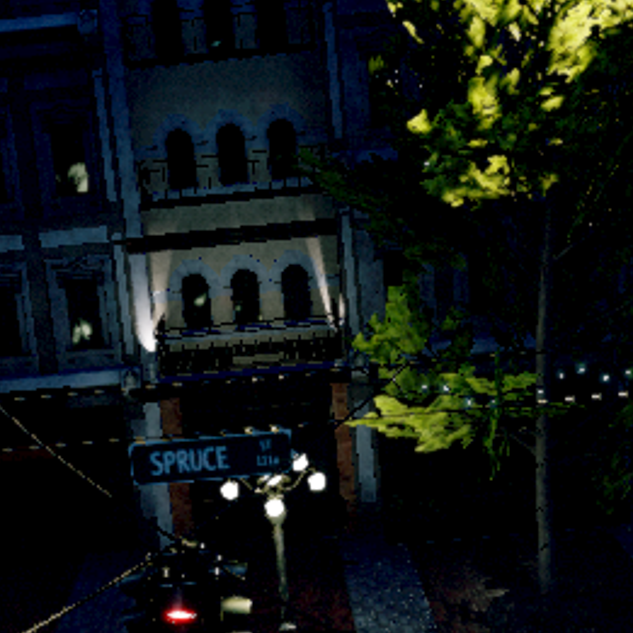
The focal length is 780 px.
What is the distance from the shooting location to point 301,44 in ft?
41.8

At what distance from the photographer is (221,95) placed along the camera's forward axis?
14.1 meters

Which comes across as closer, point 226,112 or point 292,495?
point 226,112

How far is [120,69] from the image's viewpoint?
44.9ft

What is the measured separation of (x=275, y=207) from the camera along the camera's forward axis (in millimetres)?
14735

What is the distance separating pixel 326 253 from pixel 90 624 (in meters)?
7.72

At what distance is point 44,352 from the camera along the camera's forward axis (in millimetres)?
14819

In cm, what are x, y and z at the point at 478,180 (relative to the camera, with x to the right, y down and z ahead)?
(200, -177, 985)

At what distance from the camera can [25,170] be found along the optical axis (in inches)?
560

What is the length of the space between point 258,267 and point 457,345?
4.46 meters

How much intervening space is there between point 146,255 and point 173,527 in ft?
17.6

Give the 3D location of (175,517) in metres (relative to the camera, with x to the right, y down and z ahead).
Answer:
(-2.86, 3.84, 15.77)

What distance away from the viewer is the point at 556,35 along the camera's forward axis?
800 centimetres

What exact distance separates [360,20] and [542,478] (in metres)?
8.25

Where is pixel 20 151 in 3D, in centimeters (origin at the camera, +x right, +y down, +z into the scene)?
(-571, -320, 1412)

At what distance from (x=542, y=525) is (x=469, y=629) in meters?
2.07

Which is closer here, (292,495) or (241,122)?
(241,122)

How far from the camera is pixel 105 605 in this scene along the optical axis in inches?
562

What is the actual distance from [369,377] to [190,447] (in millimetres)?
6865

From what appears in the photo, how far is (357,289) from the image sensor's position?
14875 millimetres

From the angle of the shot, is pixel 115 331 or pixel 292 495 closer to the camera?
pixel 115 331
